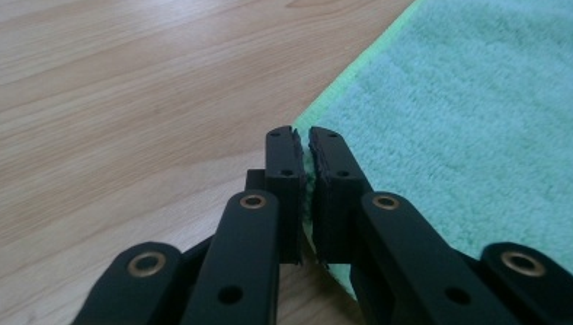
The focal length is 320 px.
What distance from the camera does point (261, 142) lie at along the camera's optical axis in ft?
0.40

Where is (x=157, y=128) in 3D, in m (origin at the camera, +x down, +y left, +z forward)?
(-0.013, 0.050, 0.120)

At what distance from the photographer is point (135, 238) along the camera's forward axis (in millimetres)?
102

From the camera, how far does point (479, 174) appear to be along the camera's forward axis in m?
0.11

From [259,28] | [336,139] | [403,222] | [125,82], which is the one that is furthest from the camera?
[259,28]

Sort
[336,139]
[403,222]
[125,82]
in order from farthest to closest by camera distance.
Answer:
[125,82] > [336,139] > [403,222]

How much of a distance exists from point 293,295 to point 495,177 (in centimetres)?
7.9

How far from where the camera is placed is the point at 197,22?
5.78 inches

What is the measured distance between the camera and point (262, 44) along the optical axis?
0.476 feet

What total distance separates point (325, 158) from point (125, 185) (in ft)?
0.23

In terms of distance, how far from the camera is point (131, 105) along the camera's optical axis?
12.3cm

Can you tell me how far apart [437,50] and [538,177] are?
0.226 feet

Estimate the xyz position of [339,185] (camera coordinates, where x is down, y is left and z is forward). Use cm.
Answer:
(0.6, -1.3, 7.8)

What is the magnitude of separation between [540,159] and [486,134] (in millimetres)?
20

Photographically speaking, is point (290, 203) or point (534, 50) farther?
point (534, 50)

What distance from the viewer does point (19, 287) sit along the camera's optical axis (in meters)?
0.09

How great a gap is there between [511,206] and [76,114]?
0.16 m

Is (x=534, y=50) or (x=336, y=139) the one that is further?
(x=534, y=50)

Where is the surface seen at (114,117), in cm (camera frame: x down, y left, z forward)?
(-1.8, 6.7, 12.0)

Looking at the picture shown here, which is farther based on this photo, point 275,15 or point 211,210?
point 275,15

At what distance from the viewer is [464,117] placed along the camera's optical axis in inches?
4.88

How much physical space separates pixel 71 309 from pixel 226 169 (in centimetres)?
6.3

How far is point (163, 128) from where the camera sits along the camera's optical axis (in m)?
0.12
